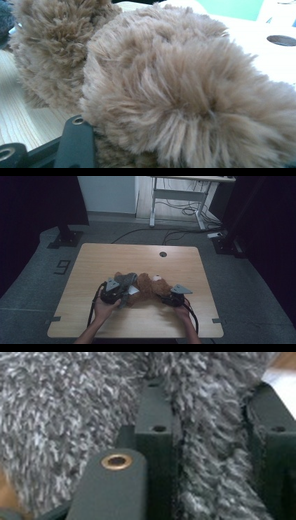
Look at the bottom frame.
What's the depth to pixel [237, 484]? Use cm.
Close to 8.6 cm.
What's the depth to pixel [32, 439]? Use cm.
Close to 11.8 cm.
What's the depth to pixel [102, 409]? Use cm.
Close to 11.9 cm.
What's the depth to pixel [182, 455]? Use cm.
Close to 9.2 cm.
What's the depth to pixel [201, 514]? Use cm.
Close to 8.5 cm.
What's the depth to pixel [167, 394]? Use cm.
Close to 9.9 cm.
